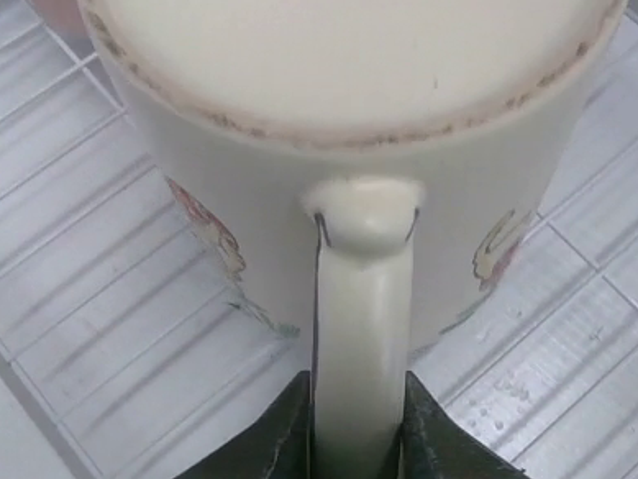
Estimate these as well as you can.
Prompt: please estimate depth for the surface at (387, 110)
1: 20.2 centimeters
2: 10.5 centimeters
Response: 2

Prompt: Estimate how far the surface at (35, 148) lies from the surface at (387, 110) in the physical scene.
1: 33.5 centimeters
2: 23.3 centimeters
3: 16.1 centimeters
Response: 2

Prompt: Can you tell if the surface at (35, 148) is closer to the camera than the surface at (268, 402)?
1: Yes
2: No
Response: 2

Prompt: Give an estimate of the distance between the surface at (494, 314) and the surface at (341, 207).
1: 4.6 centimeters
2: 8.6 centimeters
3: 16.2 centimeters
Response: 3

